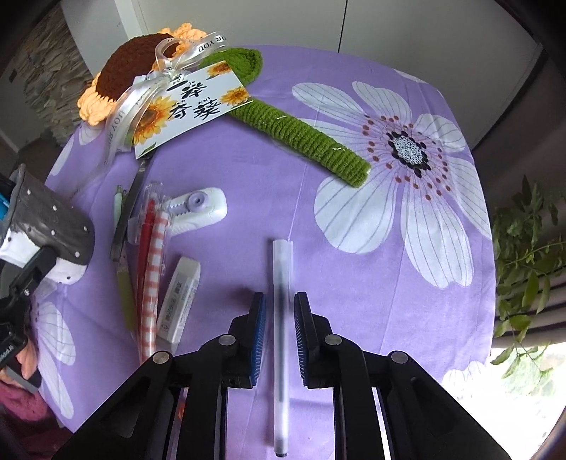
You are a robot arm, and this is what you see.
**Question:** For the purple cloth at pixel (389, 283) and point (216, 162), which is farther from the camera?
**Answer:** point (216, 162)

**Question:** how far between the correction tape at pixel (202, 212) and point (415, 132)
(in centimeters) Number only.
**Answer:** 22.5

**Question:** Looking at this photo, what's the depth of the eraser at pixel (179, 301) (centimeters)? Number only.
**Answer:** 12.2

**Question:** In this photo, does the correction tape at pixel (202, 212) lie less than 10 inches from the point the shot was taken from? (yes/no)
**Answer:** yes

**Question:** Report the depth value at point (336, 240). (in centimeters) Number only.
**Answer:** 14.6

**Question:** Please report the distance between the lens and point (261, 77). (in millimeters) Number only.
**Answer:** 208

